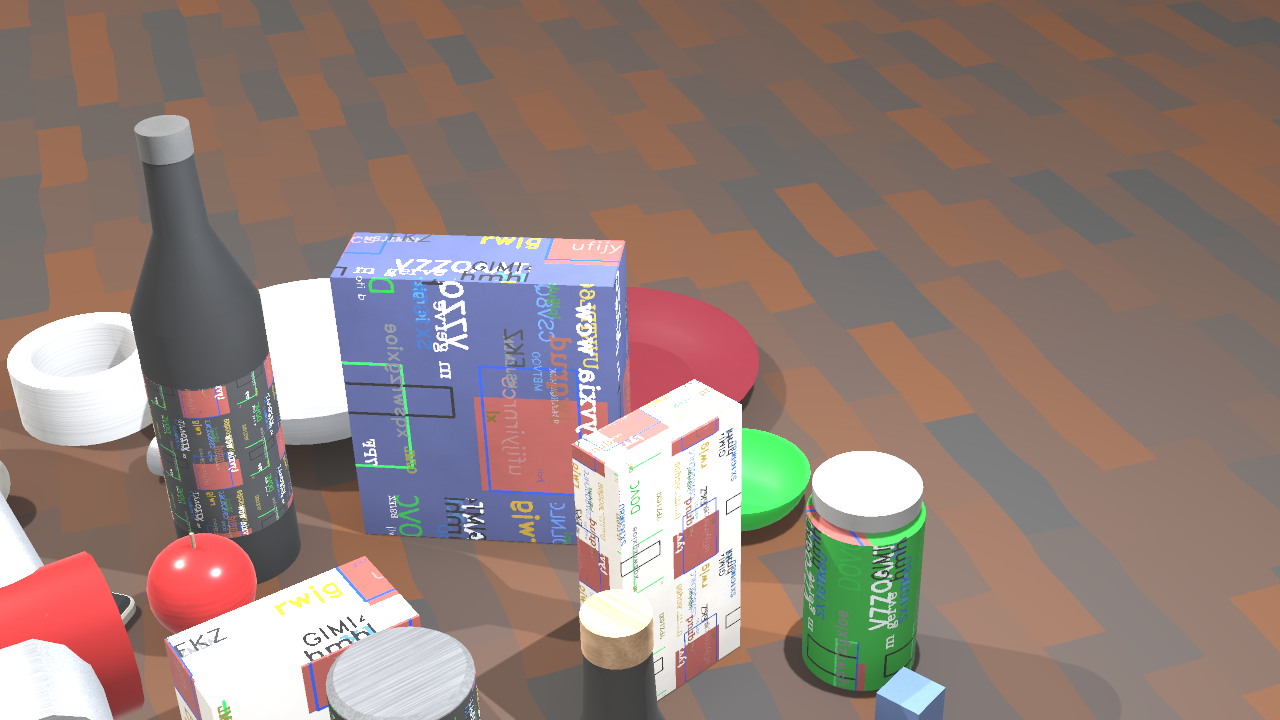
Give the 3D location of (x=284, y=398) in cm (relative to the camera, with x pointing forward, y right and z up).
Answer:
(125.0, -26.3, -2.9)

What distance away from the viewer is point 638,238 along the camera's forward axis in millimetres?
1461

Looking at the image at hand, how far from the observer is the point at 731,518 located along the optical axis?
0.953m

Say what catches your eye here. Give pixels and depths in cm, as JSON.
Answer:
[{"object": "jar", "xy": [862, 569], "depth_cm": 92.0}, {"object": "bottle", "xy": [208, 367], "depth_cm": 98.4}]

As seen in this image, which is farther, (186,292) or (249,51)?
(249,51)

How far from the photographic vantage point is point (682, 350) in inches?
50.75

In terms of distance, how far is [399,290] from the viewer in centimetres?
101.0

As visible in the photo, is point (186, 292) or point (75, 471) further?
point (75, 471)

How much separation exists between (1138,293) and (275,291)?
684 millimetres

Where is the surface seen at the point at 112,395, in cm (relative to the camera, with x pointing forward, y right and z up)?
(119.9, -37.5, -2.5)

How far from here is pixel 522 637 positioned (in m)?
1.022

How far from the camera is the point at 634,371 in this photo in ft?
4.164

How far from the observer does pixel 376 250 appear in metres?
1.037

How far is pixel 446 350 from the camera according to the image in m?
1.029

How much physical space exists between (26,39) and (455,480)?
43.46 inches

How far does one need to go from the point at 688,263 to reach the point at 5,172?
680 millimetres

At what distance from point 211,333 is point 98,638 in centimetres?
36.5

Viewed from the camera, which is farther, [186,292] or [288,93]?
[288,93]
